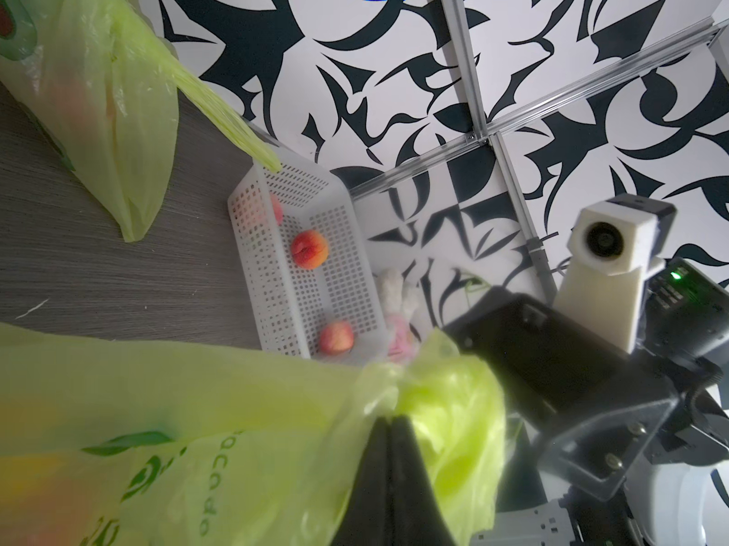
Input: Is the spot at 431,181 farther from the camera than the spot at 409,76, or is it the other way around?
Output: The spot at 431,181
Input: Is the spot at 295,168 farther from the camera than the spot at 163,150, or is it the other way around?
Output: The spot at 295,168
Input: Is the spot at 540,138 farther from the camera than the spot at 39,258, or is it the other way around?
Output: The spot at 540,138
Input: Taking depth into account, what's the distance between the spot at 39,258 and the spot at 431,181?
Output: 828 mm
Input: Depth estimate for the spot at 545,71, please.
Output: 671 mm
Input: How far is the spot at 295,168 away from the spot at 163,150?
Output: 232 mm
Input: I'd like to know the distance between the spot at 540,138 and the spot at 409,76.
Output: 412 mm
